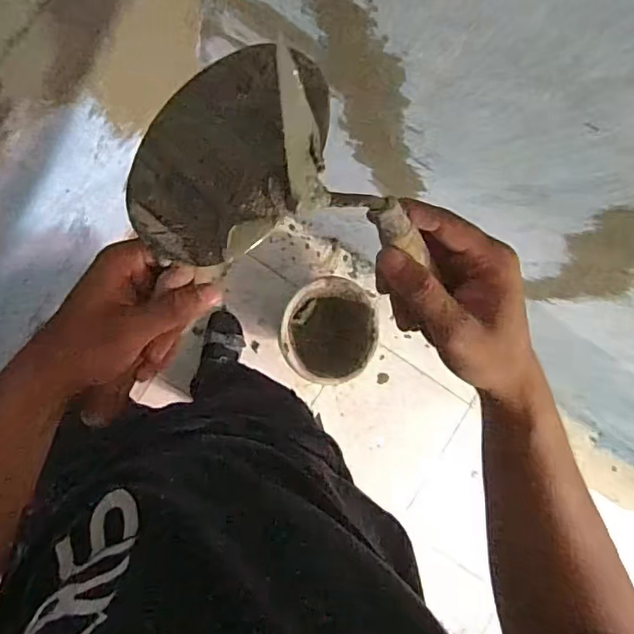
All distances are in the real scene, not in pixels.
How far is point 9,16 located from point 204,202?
174 millimetres

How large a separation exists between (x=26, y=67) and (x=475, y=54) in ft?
1.233

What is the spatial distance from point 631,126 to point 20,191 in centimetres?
57.3

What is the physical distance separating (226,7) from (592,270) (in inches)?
23.84

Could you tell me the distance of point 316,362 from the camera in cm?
152.1

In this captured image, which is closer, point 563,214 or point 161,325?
point 161,325

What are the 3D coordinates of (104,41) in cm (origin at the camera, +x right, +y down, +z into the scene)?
(-20.2, -26.1, 49.0)

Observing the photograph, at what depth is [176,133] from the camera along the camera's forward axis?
0.353 m

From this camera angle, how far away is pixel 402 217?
32.7 cm

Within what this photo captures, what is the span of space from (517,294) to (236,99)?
0.223 metres

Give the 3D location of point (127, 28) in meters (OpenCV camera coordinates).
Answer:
(-0.258, -0.392, 0.701)

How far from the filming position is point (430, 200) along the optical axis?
85.2 cm

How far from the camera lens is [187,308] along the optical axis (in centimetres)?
35.6

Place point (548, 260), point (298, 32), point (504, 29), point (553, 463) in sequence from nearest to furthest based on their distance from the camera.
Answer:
point (553, 463) → point (504, 29) → point (298, 32) → point (548, 260)

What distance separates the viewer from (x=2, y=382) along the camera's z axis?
0.351 metres

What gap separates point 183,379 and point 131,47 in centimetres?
89.3

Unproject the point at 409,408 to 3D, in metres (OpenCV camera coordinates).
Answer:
(0.236, 0.229, 1.468)

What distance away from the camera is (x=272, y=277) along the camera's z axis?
151.8 centimetres

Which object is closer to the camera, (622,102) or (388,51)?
(622,102)

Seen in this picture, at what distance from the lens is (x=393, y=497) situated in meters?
1.498

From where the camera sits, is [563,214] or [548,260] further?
[548,260]

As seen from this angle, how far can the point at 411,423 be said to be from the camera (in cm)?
146.6

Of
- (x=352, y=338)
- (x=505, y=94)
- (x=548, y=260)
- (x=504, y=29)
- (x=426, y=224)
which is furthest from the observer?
(x=352, y=338)
